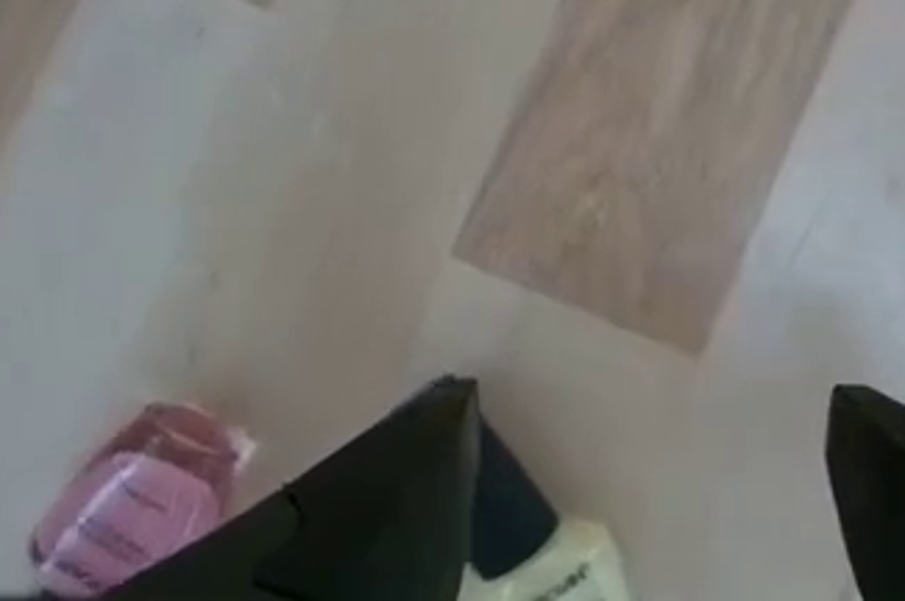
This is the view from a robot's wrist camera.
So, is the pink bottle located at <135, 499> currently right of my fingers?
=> No.
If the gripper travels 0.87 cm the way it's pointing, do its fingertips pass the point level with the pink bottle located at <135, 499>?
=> No.
